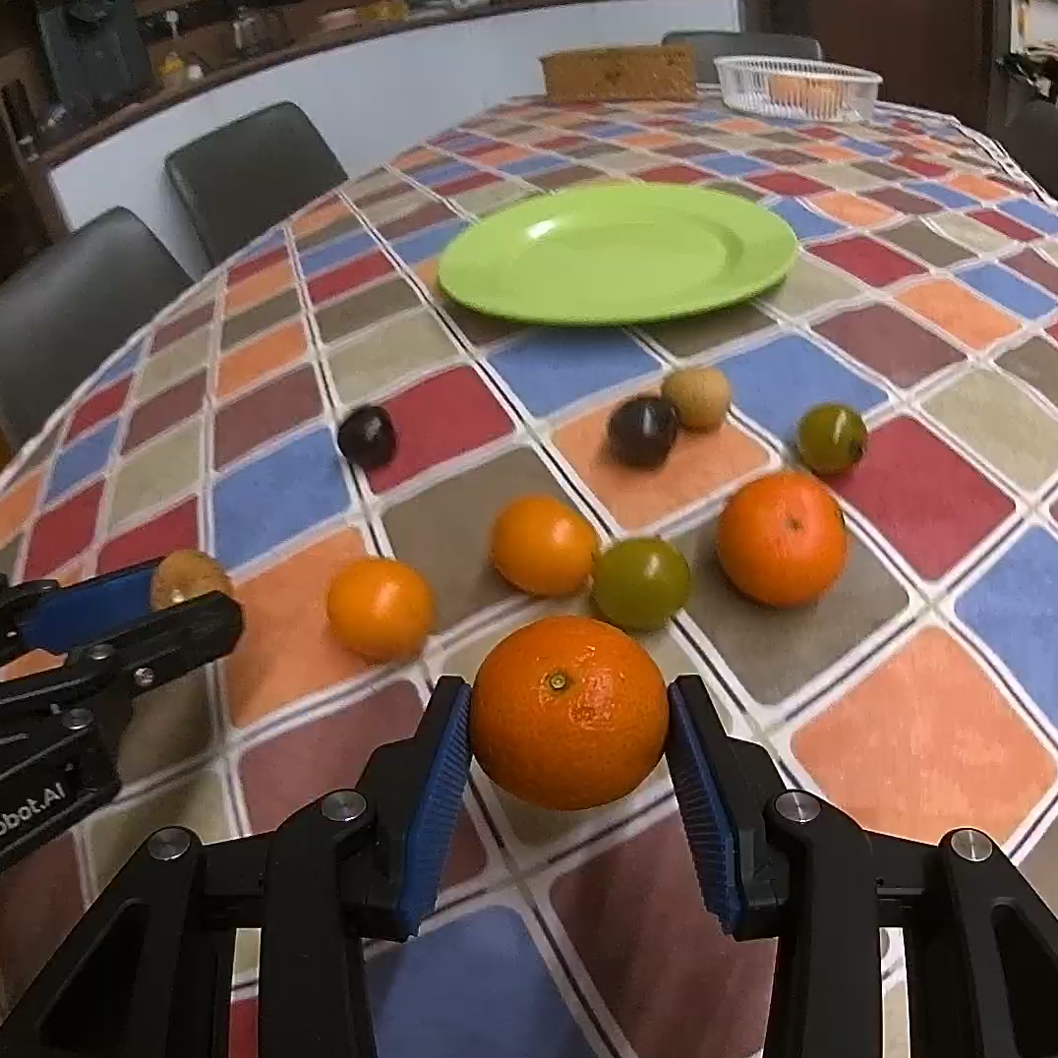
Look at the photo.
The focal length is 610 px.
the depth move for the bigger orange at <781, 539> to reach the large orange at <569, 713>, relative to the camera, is closer
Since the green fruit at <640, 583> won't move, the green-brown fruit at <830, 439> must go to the left in the image to meet it.
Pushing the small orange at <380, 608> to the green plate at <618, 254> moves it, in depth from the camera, farther
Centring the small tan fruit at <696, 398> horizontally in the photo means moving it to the left.
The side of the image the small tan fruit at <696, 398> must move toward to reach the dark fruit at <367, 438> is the left.
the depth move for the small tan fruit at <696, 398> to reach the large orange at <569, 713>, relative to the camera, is closer
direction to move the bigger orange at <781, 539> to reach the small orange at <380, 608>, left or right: left
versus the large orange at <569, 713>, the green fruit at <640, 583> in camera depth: farther
